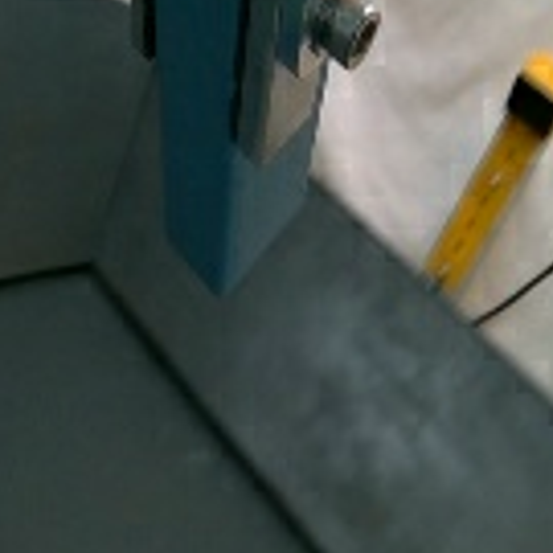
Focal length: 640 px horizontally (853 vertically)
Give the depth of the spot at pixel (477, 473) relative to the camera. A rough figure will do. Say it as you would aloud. fifty-four centimetres
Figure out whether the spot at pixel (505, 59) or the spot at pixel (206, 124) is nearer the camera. the spot at pixel (206, 124)
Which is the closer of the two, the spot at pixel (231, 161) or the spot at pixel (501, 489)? the spot at pixel (231, 161)
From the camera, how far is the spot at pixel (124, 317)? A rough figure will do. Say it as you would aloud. fifty-eight centimetres
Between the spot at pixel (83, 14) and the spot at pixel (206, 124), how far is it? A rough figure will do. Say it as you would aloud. fifty-one centimetres
